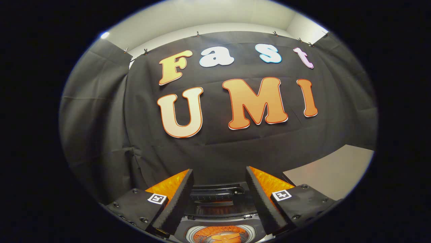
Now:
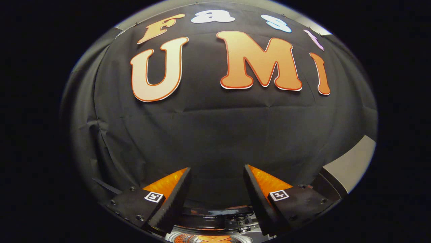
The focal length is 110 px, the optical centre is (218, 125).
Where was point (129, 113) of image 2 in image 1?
[161, 144]
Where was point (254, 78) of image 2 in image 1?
[250, 119]
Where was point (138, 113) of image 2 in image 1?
[169, 144]
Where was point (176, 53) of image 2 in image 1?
[196, 102]
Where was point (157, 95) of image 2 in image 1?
[185, 133]
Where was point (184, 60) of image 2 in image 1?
[202, 108]
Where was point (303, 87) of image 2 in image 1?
[289, 117]
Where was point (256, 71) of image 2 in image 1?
[251, 113]
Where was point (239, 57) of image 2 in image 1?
[240, 105]
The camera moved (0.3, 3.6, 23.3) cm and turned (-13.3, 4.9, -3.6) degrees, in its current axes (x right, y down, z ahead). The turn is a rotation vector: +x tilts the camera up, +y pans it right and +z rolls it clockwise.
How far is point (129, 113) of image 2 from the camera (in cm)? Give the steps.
Match in image 1: (161, 144)
Lens distortion: too large to triangulate
Depth ≈ 43.1 cm
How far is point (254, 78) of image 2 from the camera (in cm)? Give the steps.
Match in image 1: (250, 119)
Lens distortion: too large to triangulate
Depth ≈ 38.0 cm
